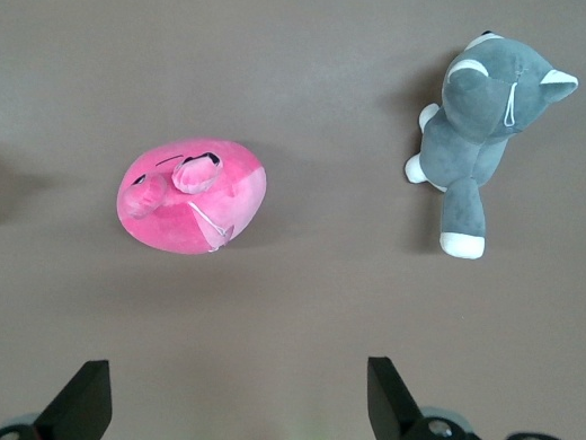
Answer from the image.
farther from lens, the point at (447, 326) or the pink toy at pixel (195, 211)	point at (447, 326)
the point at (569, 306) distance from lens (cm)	69
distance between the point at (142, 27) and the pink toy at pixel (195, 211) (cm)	29
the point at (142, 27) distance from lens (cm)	58
